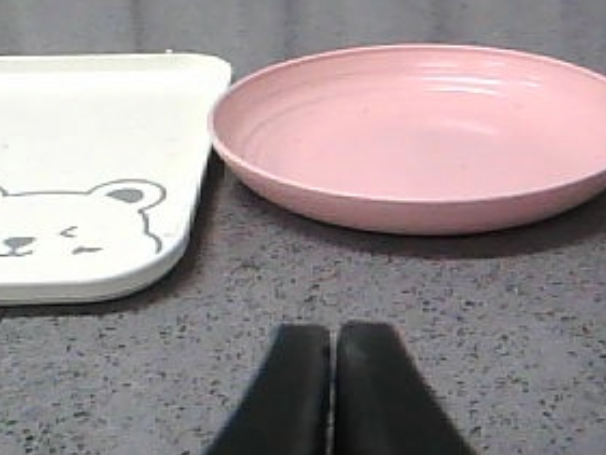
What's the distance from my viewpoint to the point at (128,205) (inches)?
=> Approximately 17.9 inches.
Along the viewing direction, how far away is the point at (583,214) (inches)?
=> Approximately 17.3 inches.
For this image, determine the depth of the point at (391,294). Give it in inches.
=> Approximately 15.3 inches.
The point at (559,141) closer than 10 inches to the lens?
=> No.
